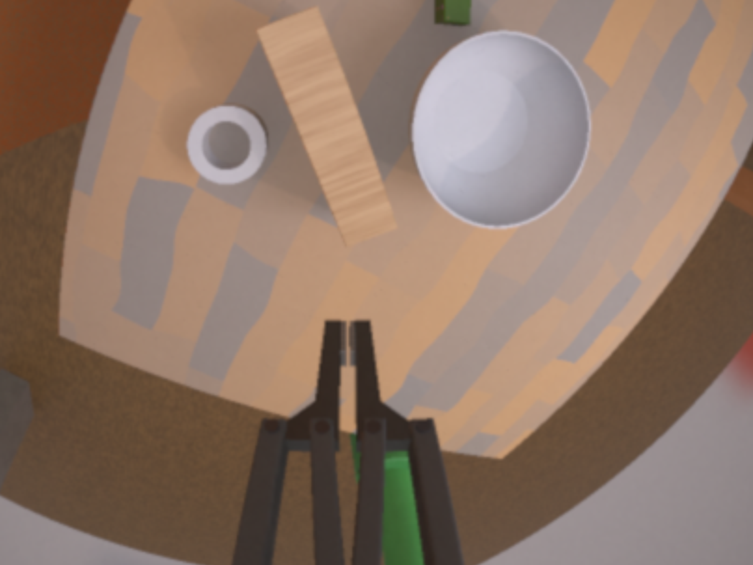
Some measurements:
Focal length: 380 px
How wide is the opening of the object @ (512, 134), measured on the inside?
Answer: 126 mm
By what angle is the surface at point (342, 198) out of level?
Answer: 0°
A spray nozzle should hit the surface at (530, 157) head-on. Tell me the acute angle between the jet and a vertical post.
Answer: 38°
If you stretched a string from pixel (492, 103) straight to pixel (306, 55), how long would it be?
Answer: 142 mm
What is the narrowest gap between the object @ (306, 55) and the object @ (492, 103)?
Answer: 23 mm
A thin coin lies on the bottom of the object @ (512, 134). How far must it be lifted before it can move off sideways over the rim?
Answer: 43 mm
